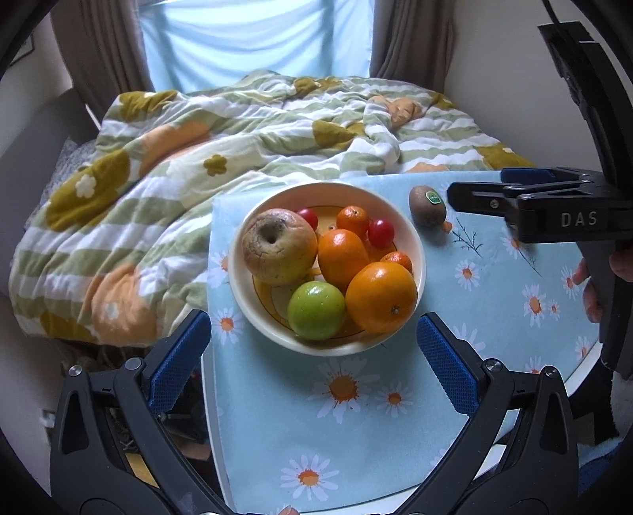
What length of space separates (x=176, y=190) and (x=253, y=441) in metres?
0.591

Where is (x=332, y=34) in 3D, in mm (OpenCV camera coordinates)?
(105, -1206, 1034)

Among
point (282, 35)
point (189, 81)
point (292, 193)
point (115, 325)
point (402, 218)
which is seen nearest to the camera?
point (402, 218)

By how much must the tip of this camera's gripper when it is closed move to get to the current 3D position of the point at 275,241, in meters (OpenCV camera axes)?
(-0.035, -0.036, 0.083)

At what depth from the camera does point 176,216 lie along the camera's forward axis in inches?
21.83

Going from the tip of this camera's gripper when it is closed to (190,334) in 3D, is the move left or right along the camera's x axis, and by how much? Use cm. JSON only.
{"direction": "left", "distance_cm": 5.3}

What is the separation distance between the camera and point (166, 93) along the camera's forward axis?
665 millimetres

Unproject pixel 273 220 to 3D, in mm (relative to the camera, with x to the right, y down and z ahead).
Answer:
(-37, -19, 218)

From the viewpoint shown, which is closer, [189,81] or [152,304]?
[152,304]

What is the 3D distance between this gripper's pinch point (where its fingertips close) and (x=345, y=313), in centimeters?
7.2

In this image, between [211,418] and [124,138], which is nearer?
[211,418]

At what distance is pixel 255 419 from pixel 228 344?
8.1 cm

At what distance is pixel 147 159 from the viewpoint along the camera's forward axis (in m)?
0.582

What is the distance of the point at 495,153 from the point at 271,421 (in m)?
0.886

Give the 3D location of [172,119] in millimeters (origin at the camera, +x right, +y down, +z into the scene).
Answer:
(-471, -406, 629)

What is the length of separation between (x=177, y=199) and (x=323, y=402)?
57.8cm

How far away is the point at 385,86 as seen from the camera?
3.347 feet

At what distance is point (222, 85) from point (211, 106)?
71.2cm

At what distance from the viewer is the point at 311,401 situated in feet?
0.625

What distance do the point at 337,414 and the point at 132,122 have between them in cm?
104.9

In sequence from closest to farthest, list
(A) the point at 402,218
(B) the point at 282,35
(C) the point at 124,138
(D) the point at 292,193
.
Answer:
(A) the point at 402,218 < (D) the point at 292,193 < (C) the point at 124,138 < (B) the point at 282,35

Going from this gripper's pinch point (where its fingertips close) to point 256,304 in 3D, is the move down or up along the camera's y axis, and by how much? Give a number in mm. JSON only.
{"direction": "down", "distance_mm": 25}

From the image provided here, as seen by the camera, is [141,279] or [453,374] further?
[141,279]

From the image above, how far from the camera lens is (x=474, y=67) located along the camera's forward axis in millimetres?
803

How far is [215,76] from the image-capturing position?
1096 millimetres

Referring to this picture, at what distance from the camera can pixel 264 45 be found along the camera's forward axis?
3.338 ft

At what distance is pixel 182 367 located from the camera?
7.8 centimetres
